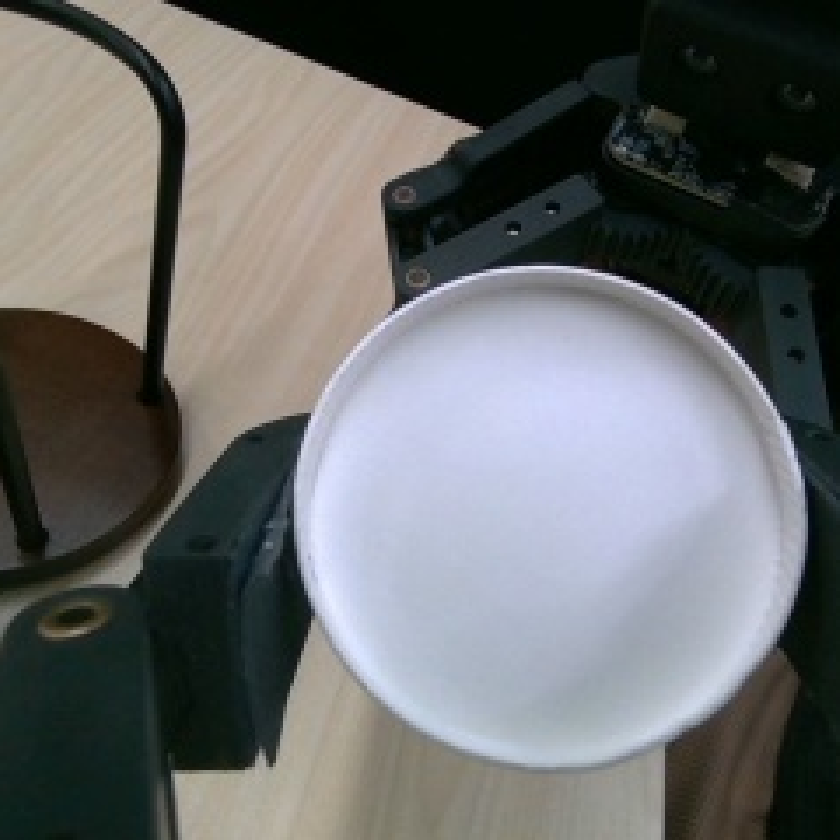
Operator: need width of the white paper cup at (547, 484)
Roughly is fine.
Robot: About 5 cm, judging by the image.
